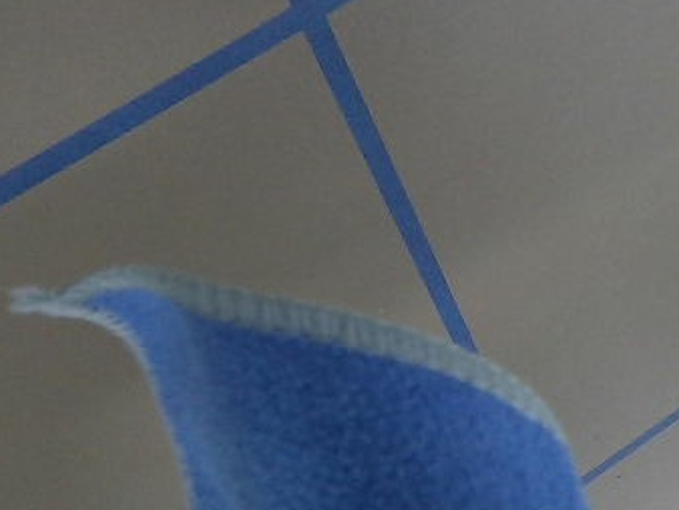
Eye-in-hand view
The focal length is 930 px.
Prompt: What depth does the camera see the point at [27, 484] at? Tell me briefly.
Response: In this image, the depth of the point at [27, 484] is roughly 40.7 cm.

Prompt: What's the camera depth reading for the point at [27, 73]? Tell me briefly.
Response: The point at [27, 73] is at a depth of 31.0 cm.

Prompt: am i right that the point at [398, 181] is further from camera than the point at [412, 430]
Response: yep

